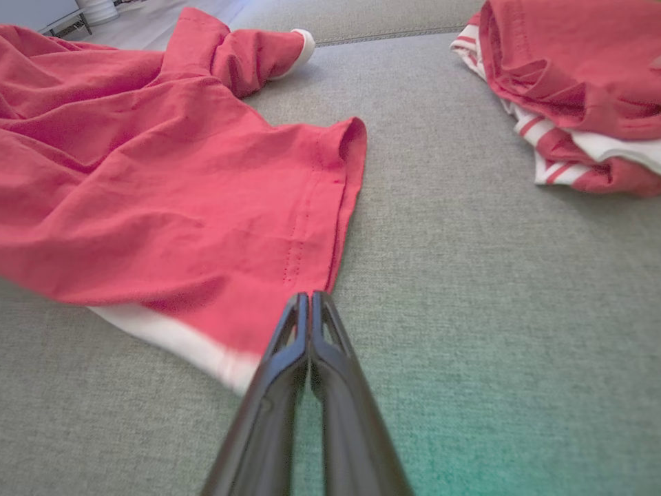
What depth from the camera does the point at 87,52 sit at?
22.4cm

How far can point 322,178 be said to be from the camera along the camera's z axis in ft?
0.558

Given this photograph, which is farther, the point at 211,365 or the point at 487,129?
the point at 487,129

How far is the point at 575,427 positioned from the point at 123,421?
150 millimetres

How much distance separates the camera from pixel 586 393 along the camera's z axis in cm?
10.7

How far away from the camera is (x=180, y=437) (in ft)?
0.354

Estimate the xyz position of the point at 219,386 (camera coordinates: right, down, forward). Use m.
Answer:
(-0.040, 0.050, 0.117)

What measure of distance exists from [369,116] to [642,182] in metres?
0.136

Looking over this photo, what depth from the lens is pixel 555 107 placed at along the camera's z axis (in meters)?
0.167

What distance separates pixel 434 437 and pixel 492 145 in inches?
5.85

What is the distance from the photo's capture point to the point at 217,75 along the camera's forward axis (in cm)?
22.7

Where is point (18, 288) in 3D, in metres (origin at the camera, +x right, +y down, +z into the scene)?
(-0.154, 0.019, 0.153)

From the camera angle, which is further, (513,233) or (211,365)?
(513,233)

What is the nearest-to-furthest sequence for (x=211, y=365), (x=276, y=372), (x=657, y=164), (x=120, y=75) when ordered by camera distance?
1. (x=276, y=372)
2. (x=211, y=365)
3. (x=657, y=164)
4. (x=120, y=75)

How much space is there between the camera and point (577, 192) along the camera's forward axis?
0.159 metres

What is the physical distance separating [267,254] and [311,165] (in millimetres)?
61

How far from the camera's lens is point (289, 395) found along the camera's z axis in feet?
0.226

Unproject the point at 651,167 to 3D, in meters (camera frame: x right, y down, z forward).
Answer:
(0.127, -0.032, 0.140)

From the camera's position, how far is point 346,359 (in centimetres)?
7.6

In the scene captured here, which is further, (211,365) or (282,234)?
(282,234)

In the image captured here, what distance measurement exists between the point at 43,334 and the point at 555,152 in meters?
0.241

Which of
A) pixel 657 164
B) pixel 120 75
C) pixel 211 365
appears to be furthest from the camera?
pixel 120 75

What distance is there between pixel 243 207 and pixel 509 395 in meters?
0.128
